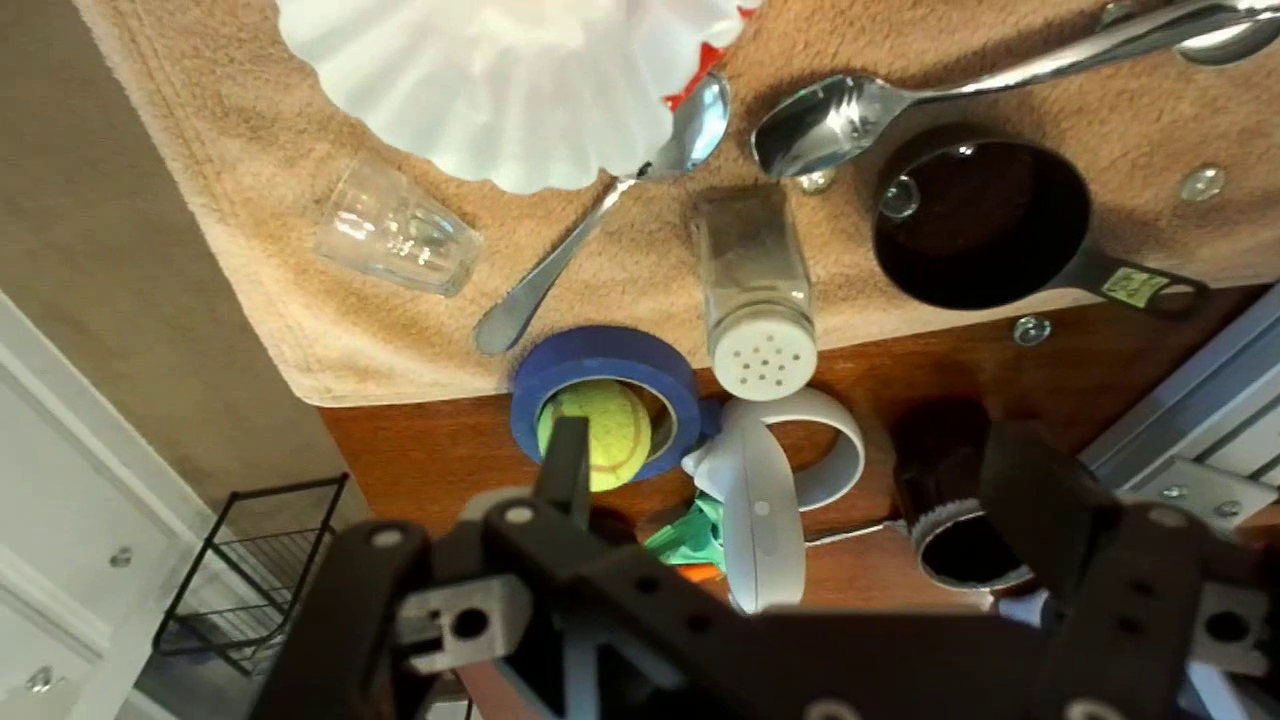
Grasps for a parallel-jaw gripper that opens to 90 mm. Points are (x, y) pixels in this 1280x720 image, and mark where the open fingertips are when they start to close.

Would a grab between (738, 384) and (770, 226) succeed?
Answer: Yes

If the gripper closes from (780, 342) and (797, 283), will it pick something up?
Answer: No

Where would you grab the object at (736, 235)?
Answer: [[681, 325], [839, 298]]

